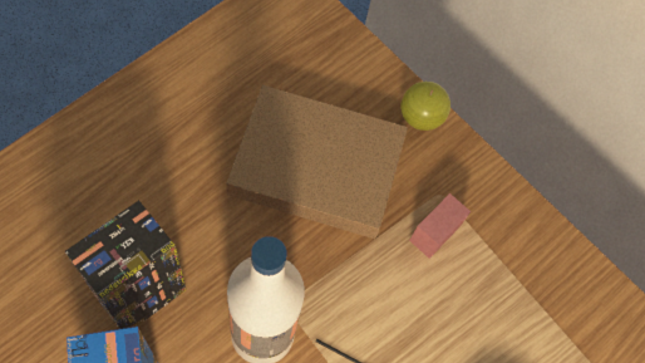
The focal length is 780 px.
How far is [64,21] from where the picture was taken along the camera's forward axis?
6.901 feet

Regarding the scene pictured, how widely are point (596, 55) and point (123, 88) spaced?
679 mm

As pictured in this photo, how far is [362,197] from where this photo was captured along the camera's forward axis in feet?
3.18

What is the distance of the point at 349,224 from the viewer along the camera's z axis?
968 millimetres

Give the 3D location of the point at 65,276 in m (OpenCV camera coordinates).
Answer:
(-0.313, 0.116, 0.934)

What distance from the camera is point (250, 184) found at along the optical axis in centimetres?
96.4

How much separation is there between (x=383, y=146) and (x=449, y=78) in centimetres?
53.4

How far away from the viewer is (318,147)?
3.259ft

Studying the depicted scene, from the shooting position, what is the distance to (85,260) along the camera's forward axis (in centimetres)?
77.4

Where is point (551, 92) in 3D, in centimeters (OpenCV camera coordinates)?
(37.1, -14.4, 128.6)

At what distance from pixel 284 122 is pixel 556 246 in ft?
1.26

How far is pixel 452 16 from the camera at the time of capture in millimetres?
1367

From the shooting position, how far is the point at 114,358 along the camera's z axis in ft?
2.29
